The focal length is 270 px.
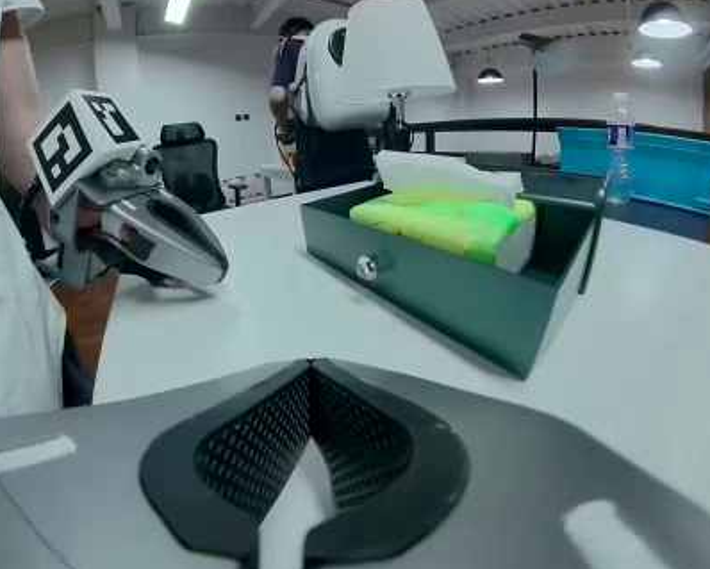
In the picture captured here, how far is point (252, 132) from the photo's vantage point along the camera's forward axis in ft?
10.37

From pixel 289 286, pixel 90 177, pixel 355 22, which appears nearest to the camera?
pixel 90 177

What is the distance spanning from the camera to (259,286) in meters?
0.23

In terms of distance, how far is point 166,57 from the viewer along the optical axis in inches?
82.65

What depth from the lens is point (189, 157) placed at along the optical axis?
153.7 centimetres

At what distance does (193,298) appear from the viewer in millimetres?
214

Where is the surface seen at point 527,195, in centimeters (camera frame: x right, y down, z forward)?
(15.1, -7.0, 21.0)

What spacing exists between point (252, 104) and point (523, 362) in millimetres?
4079

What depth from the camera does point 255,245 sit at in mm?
324

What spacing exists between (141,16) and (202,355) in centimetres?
431.1

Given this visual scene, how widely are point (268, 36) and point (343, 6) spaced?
1.18 meters

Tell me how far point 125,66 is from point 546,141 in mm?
5894

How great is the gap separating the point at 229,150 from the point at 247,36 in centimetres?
171.7

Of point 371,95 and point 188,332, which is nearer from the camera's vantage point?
point 188,332

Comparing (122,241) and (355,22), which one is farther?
(355,22)

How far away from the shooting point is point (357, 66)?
35.3cm

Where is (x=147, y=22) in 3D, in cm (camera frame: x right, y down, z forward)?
(-248.3, -314.1, 170.7)

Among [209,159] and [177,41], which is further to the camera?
[177,41]

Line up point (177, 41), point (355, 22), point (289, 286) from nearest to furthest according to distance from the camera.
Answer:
point (289, 286), point (355, 22), point (177, 41)

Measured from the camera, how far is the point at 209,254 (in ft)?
0.65

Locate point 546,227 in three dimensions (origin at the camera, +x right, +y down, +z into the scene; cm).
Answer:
(16.5, -4.2, 20.8)

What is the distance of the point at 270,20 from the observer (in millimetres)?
2597

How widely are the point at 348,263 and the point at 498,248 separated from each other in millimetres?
120
